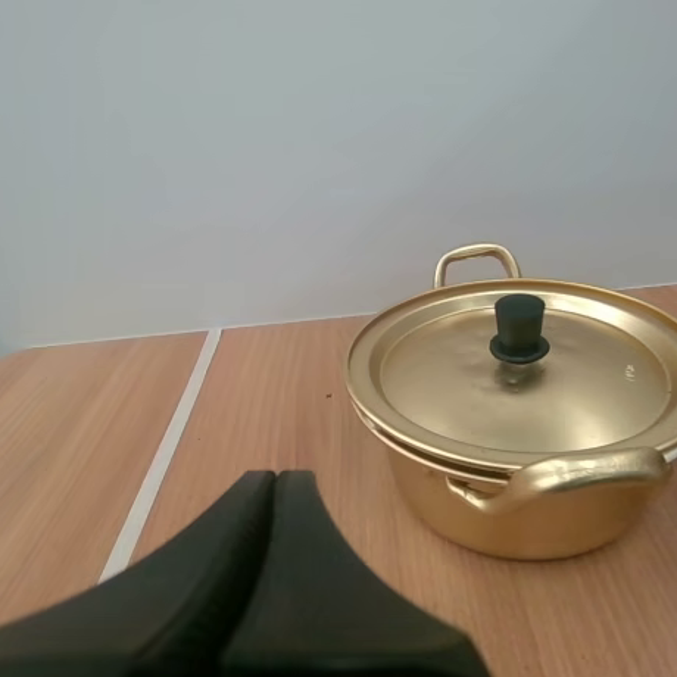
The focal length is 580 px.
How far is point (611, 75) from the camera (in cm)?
39.7
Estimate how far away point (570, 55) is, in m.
0.39
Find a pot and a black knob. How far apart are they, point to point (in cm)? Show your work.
Pot: pixel (534, 414), depth ≈ 24.2 cm
Black knob: pixel (520, 328), depth ≈ 26.3 cm
Difference across the image ≈ 3.7 cm
Depth difference = 26.3 − 24.2 = 2.1 cm
Distance = √(difference across the image² + depth difference²) = √(3.7² + 2.1²) = 4.3 cm
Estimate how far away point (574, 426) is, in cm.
23.5
